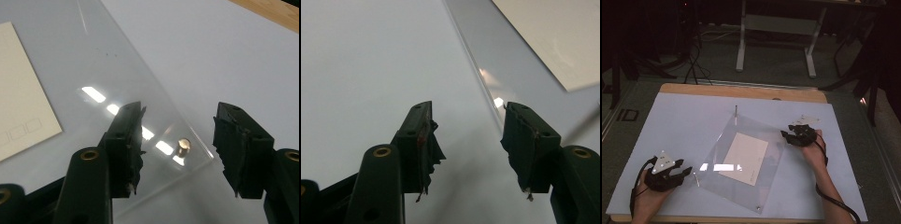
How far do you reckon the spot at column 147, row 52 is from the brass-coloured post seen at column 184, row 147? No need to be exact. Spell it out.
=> one hundred two millimetres
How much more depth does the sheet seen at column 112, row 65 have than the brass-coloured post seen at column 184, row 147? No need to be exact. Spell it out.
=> fifty-two millimetres
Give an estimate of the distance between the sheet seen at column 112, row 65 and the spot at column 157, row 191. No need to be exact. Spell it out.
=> one hundred nine millimetres
